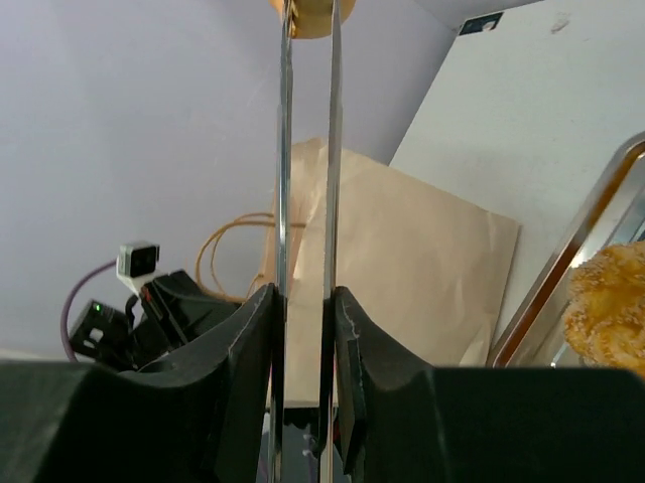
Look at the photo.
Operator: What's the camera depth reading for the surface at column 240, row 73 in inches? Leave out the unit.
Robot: 30.1
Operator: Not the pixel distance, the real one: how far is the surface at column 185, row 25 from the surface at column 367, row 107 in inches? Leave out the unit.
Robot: 15.5
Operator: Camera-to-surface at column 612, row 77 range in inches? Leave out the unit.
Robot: 19.6
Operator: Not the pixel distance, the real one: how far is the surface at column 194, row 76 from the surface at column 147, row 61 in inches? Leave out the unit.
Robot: 3.2
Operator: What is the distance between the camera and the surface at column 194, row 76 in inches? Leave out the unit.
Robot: 29.1
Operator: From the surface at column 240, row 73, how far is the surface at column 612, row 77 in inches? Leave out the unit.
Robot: 23.8
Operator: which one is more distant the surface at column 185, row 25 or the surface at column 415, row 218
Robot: surface at column 185, row 25
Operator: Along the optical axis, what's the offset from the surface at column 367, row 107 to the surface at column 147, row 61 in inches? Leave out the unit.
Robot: -6.5
